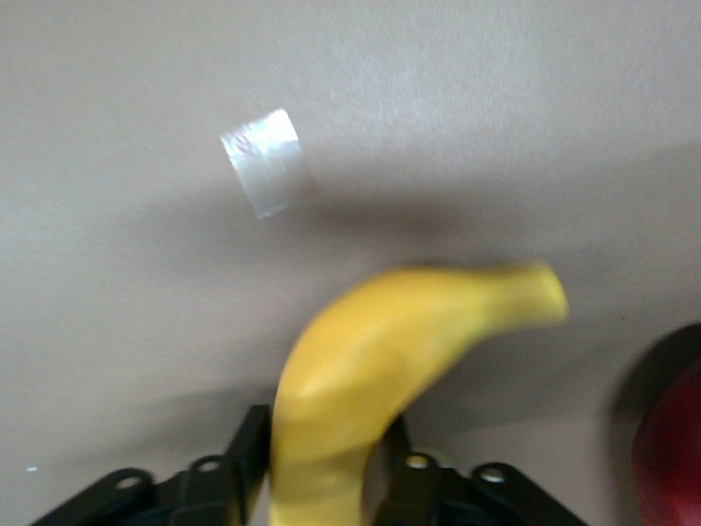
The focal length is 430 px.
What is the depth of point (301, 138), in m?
0.14
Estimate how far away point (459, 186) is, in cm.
13.9
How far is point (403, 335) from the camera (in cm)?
12.4
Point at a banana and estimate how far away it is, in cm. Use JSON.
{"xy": [380, 344], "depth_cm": 12.3}
